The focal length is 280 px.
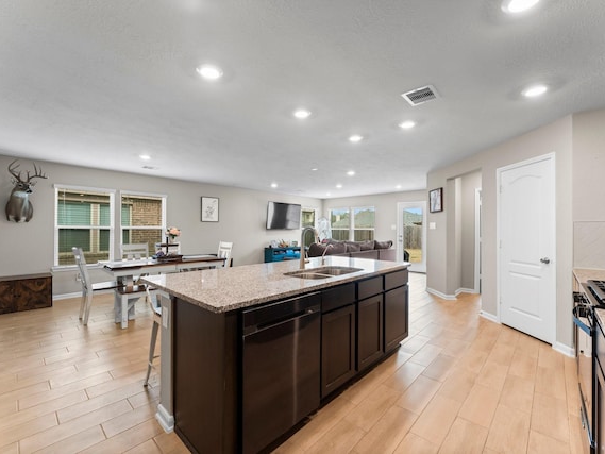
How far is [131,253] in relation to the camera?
4721mm

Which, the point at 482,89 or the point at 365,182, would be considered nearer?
the point at 482,89

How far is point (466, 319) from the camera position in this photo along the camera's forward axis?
3893 millimetres

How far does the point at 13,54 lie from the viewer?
5.98 ft

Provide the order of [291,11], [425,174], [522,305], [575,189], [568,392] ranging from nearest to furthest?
[291,11]
[568,392]
[575,189]
[522,305]
[425,174]

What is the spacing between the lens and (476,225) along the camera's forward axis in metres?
5.38

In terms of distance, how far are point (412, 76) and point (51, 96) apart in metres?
2.97

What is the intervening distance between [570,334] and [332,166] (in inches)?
150

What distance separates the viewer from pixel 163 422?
179 centimetres

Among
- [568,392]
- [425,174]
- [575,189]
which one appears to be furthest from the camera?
[425,174]

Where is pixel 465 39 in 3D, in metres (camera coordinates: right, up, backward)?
(0.96, 1.11, -1.66)

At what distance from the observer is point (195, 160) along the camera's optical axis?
459cm

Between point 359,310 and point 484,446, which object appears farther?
point 359,310

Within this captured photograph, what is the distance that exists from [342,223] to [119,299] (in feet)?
24.6

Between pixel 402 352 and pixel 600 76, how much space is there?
2.79 meters

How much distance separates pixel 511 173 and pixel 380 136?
5.63 ft

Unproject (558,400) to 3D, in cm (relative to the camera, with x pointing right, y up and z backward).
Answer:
(189, -128, -208)

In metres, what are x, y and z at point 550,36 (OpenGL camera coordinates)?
(1.44, 1.11, -1.64)

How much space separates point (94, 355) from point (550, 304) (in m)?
4.75

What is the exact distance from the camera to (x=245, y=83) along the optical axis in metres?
2.19

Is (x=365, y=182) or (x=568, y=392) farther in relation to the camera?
(x=365, y=182)

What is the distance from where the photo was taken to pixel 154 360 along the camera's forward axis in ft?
8.59

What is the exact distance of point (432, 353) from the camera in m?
2.86
